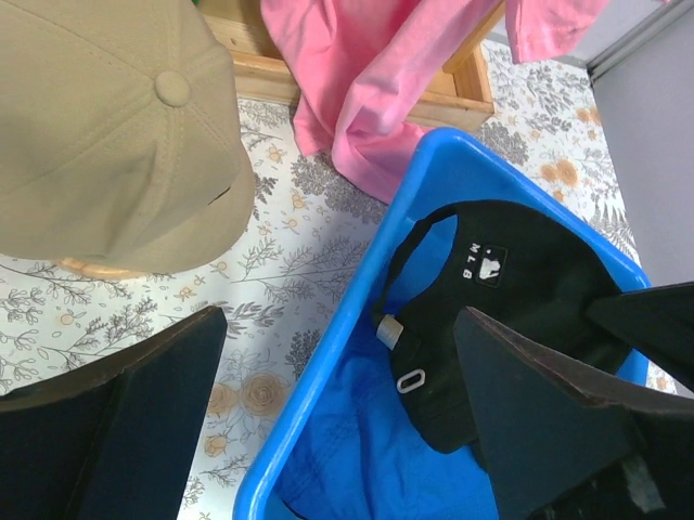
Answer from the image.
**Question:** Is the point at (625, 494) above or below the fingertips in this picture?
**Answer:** The point at (625, 494) appears below the fingertips in the picture.

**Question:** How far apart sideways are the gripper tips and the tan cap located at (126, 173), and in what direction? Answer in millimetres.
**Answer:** To be in line with the tan cap located at (126, 173), the fingertips should slide 105 mm to the left.

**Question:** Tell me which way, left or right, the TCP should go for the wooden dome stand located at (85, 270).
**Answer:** From the hand's current position, the wooden dome stand located at (85, 270) is to the left.

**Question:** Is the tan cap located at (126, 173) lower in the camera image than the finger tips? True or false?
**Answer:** False.

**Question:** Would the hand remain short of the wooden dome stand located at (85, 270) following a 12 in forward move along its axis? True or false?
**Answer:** False.

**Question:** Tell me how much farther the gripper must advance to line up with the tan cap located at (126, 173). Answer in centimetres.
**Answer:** Moving straight along its axis, the tool tip reaches the level of the tan cap located at (126, 173) after 8.5 cm.

